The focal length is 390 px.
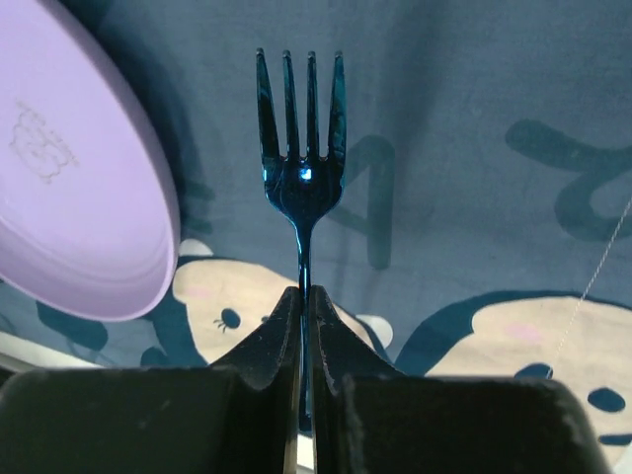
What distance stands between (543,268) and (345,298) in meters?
0.089

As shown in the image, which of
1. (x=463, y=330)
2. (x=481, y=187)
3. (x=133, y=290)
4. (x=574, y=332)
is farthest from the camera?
(x=133, y=290)

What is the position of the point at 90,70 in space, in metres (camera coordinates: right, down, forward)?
(-0.079, -0.059, 0.134)

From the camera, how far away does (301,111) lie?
0.144 meters

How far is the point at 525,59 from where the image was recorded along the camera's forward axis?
0.113 metres

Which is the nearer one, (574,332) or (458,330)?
(574,332)

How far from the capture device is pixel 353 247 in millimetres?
174

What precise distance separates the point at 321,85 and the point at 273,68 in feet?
0.062

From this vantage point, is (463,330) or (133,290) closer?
(463,330)

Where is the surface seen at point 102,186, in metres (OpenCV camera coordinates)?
(-0.113, -0.029, 0.202)

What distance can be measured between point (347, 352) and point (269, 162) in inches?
2.44

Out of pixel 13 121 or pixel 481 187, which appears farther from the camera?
pixel 13 121

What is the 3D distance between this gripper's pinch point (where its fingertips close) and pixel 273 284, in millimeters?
61

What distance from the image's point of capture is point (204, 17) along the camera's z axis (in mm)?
137

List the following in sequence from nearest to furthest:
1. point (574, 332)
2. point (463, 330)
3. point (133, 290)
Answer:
point (574, 332)
point (463, 330)
point (133, 290)

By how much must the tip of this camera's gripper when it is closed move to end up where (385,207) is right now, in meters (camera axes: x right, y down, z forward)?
(0.032, -0.033, 0.008)

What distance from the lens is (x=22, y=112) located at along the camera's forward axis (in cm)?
19.1

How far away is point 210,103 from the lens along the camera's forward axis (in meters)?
0.156

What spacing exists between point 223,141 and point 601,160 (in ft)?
0.452

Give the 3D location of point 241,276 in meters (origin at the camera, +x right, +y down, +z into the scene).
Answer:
(-0.041, 0.020, 0.212)

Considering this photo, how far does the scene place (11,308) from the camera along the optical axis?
1.126 ft

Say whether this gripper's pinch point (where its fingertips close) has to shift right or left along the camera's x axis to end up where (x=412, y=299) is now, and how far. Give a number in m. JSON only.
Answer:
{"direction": "right", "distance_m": 0.049}

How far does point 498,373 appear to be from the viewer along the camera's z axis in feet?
0.615

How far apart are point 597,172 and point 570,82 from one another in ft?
0.102

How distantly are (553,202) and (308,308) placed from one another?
0.303 feet

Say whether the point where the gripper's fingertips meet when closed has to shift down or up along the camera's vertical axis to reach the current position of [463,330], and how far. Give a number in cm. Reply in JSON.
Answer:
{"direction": "down", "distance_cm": 2.2}

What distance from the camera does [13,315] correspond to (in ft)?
1.149
